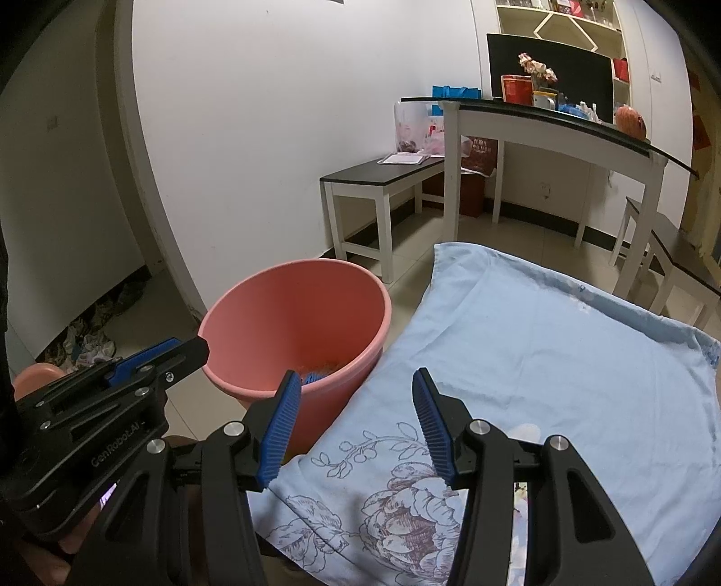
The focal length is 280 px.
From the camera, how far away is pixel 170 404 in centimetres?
77.1

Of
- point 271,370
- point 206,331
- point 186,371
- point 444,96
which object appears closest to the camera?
point 186,371

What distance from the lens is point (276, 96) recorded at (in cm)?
73.6

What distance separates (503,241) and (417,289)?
0.707m

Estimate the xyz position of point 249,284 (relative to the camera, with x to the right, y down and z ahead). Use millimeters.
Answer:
(-150, -29, 360)

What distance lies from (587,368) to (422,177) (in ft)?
3.697

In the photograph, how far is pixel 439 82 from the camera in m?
1.351

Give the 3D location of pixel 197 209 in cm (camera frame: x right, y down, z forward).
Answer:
(-48.3, -28.8, 69.4)

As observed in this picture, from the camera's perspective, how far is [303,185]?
1.003 meters

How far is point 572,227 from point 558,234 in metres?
0.119

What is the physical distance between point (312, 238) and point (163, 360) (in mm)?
1084

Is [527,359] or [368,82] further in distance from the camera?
[368,82]

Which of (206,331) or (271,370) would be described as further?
(271,370)

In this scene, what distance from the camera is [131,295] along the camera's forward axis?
1.313 metres

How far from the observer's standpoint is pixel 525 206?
1.555 meters

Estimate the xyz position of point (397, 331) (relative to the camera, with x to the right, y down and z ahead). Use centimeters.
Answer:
(13.6, 9.0, 97.1)

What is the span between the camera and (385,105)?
1208 millimetres

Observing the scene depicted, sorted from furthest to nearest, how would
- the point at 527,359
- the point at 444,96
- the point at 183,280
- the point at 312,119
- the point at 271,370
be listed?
1. the point at 444,96
2. the point at 312,119
3. the point at 183,280
4. the point at 271,370
5. the point at 527,359

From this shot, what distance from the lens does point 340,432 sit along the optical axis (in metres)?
0.212

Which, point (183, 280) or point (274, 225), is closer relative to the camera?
point (183, 280)

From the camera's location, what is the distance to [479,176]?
1.517m

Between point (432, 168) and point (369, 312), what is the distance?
1.119 metres

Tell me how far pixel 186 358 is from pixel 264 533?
13.8cm
